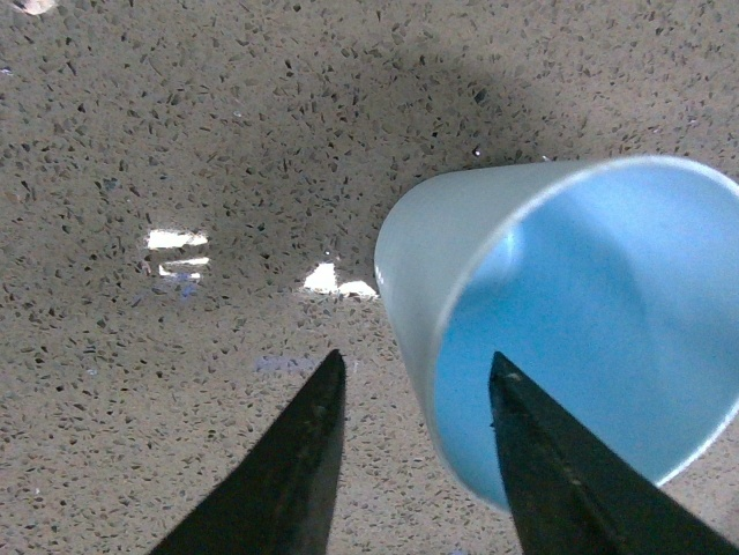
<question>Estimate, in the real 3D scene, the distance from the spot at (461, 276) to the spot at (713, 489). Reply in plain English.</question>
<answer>Straight-line distance, the spot at (461, 276) to the spot at (713, 489): 257 millimeters.</answer>
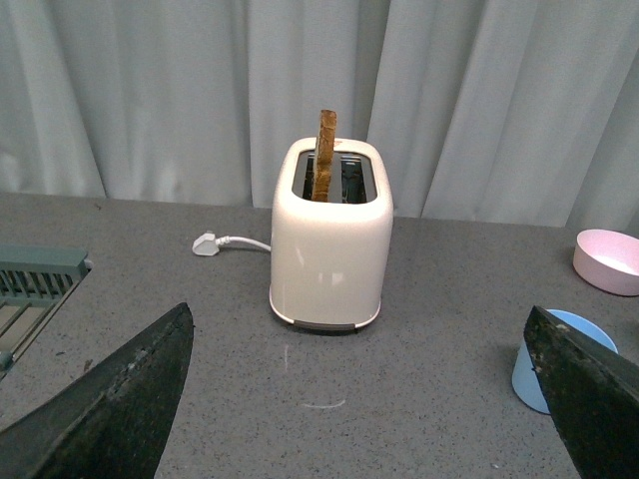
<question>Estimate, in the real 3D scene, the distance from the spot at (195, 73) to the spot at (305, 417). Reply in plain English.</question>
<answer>Straight-line distance, the spot at (195, 73) to the spot at (305, 417): 503 millimeters.</answer>
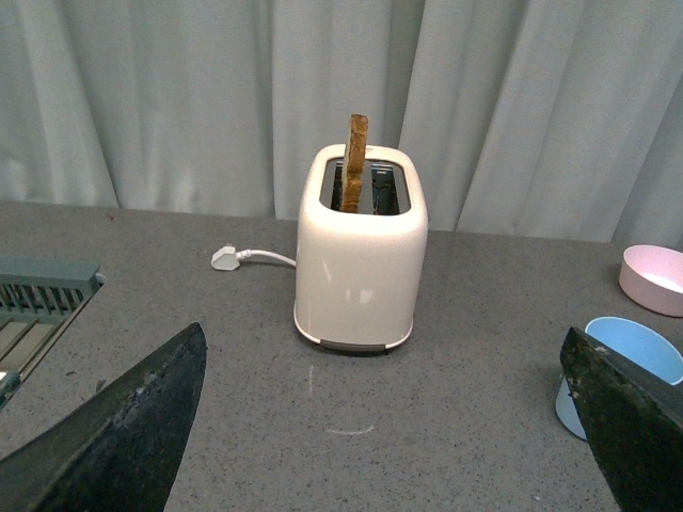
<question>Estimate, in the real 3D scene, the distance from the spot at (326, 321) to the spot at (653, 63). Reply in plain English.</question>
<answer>Straight-line distance, the spot at (326, 321) to the spot at (653, 63): 548 millimeters.</answer>
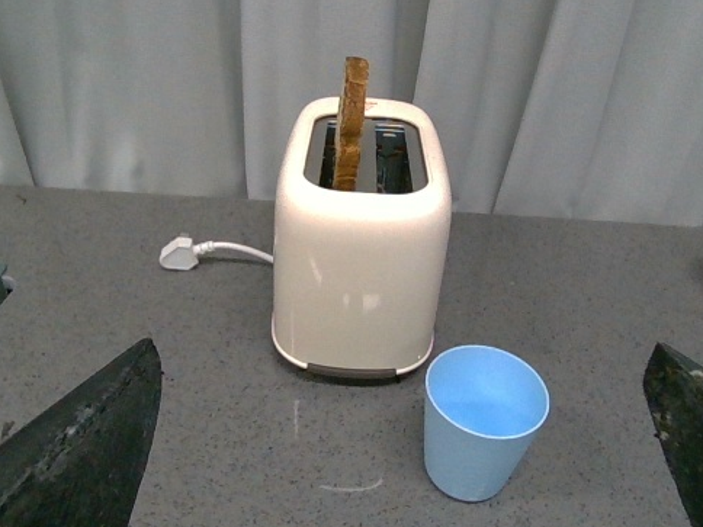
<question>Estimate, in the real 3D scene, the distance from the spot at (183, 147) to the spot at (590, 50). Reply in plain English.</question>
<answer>Straight-line distance, the spot at (183, 147) to the spot at (590, 50): 461 millimeters.</answer>
